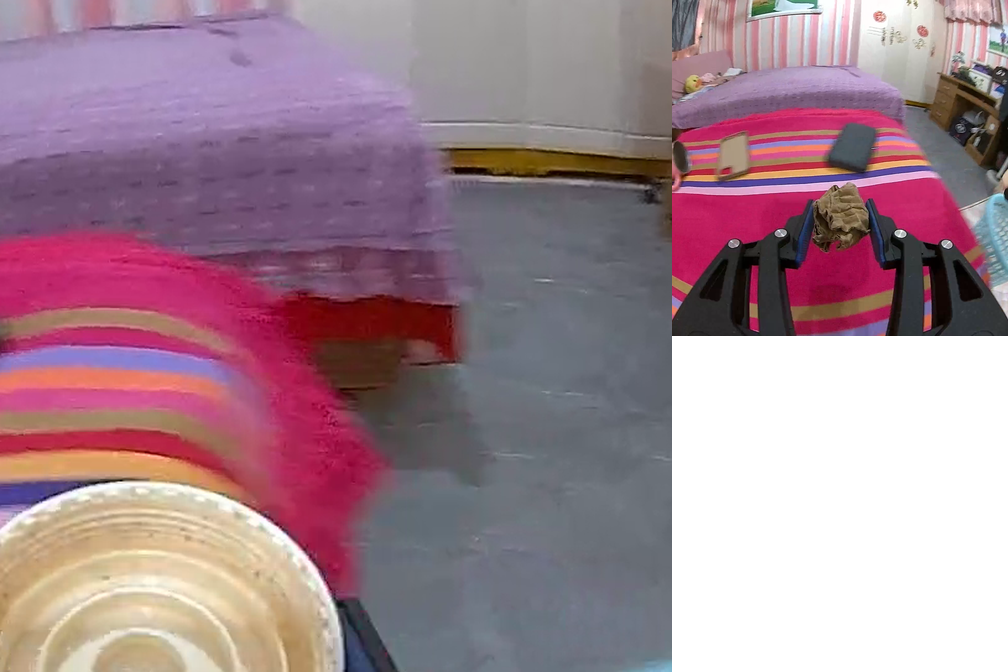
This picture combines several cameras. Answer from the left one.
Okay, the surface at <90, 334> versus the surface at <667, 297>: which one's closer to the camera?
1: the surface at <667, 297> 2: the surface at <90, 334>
2
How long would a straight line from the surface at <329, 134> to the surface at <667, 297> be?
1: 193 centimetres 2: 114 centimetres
2
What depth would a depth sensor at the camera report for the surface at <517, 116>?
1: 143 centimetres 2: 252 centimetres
2
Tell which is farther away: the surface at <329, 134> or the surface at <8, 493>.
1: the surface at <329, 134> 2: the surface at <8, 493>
1
